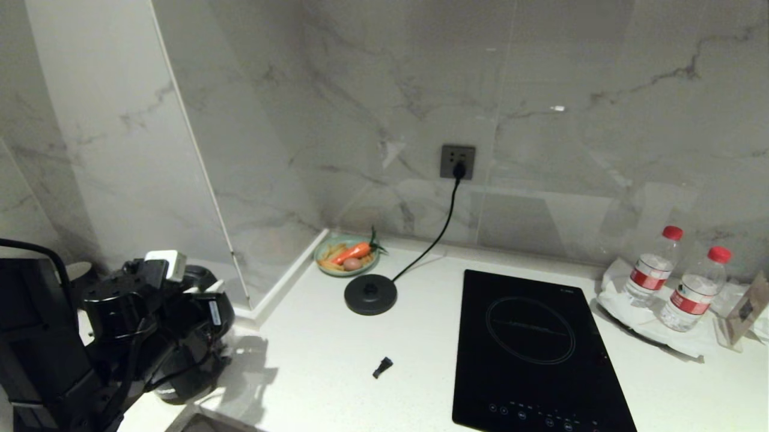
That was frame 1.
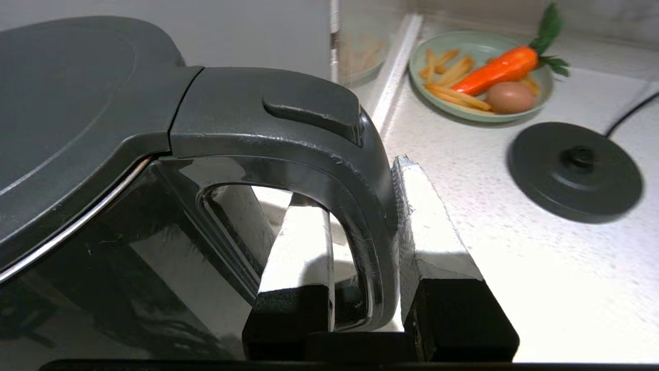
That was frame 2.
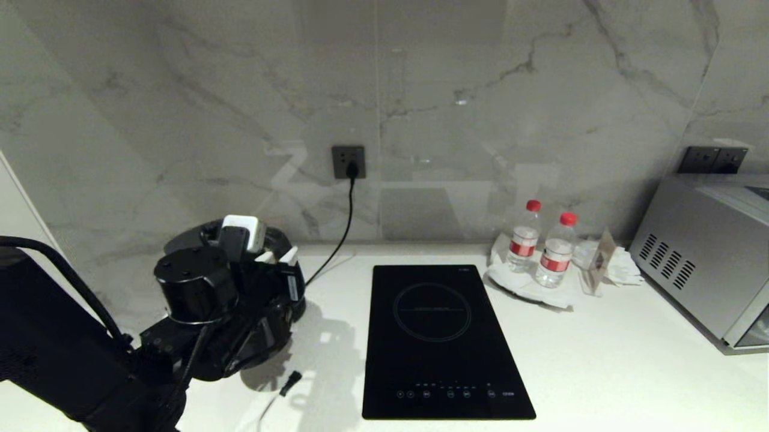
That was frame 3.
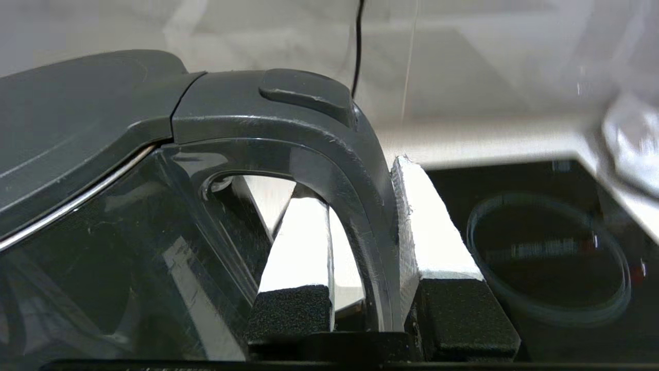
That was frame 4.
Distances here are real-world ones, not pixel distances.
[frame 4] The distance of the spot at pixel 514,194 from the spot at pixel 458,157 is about eleven centimetres.
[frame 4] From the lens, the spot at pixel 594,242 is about forty-four centimetres away.
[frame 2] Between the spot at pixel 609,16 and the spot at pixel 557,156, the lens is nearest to the spot at pixel 557,156.
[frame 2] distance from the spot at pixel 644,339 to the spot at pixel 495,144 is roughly twenty-four centimetres
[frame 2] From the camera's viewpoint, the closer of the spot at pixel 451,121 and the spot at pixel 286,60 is the spot at pixel 286,60.
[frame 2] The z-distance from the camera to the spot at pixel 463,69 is forty-nine centimetres.
